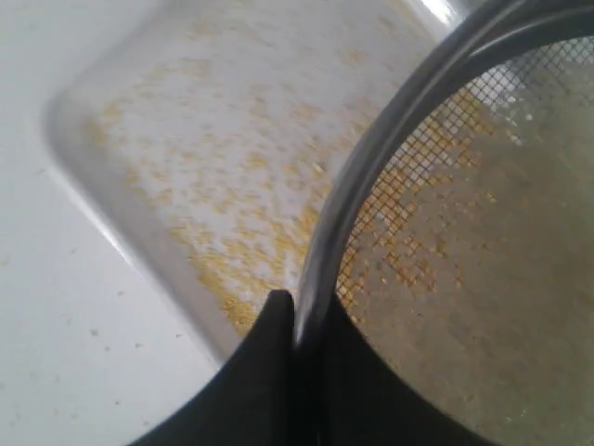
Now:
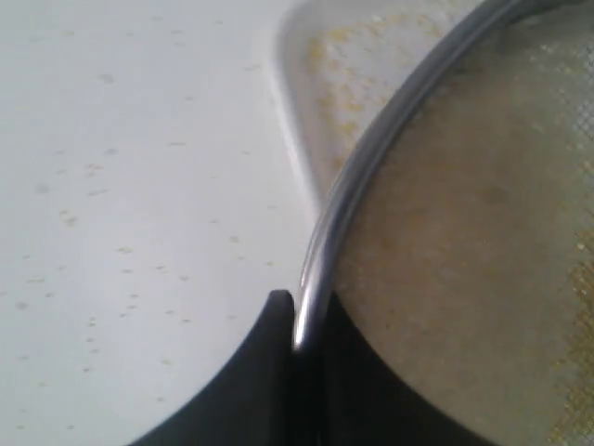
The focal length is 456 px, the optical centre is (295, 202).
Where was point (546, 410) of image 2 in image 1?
hidden
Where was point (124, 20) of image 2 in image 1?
out of view
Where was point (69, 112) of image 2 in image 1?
out of view
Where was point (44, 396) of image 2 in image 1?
out of view
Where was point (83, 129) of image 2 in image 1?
out of view
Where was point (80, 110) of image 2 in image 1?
out of view
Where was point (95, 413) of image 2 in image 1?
out of view
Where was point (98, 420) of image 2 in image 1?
out of view
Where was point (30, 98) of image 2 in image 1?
out of view
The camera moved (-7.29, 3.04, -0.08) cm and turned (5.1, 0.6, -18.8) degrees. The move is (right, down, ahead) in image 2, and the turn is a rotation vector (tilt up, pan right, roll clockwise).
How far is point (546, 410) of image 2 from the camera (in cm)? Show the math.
Same point in image 1: hidden, so can't triangulate
Estimated depth: about 15.2 cm
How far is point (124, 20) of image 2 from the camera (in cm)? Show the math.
Same point in image 1: out of view, so can't triangulate
Estimated depth: about 21.6 cm
